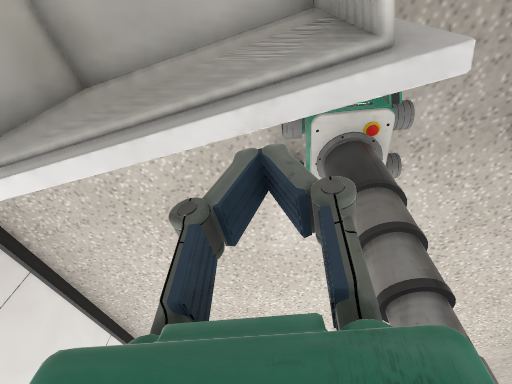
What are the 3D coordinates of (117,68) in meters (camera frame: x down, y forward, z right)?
(-0.203, 0.446, -0.228)

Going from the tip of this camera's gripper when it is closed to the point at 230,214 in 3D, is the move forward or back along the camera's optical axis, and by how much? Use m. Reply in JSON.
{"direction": "back", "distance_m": 0.023}

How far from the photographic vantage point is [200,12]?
395mm

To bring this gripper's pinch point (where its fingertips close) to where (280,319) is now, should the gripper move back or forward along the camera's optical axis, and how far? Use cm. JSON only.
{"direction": "back", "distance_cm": 7.7}

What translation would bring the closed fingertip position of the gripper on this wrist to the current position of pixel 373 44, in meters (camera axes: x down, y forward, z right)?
(-0.080, 0.033, 0.065)

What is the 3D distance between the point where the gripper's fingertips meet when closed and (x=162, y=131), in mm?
85

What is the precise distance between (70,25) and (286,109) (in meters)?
0.440

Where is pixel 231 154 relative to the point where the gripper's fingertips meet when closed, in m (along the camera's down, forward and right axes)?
(-0.172, 1.167, -0.121)

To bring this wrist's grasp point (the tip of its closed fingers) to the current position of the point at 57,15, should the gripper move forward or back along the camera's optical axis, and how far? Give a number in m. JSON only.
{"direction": "forward", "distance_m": 0.277}

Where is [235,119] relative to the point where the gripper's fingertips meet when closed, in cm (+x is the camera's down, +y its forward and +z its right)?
(-3.7, 3.9, -1.7)

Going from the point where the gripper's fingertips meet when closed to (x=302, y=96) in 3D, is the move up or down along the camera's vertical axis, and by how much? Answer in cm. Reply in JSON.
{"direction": "up", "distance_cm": 4.8}

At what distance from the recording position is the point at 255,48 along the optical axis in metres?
0.261

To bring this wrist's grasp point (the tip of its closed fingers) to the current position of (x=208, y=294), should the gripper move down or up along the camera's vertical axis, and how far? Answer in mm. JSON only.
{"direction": "down", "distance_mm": 41}

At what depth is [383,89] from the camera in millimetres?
152

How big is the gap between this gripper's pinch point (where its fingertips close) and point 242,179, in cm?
1.9

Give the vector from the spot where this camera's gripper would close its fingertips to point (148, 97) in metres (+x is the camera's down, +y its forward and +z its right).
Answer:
(-0.073, 0.103, -0.095)

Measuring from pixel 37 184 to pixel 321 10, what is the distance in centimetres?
35.3

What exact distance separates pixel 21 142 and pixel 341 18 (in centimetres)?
31.0

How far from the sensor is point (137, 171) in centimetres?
137.2

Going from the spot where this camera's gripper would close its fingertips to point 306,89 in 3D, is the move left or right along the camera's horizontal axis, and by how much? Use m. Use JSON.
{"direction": "right", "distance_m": 0.025}
